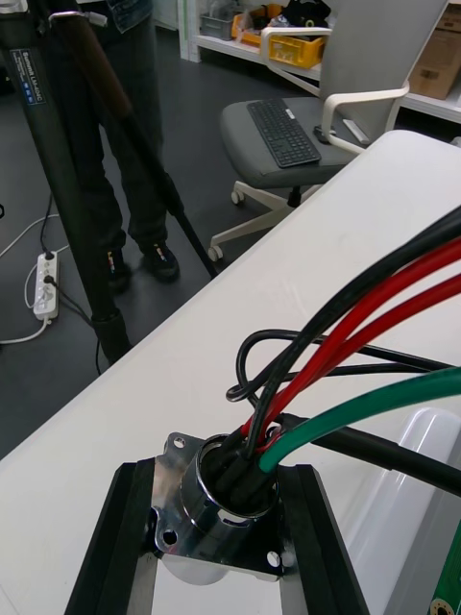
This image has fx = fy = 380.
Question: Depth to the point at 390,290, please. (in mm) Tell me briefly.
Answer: Somewhere near 68 mm.

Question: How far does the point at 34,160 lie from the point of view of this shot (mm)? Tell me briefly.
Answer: Roughly 1954 mm.

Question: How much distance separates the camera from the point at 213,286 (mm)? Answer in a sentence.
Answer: The depth is 463 mm.

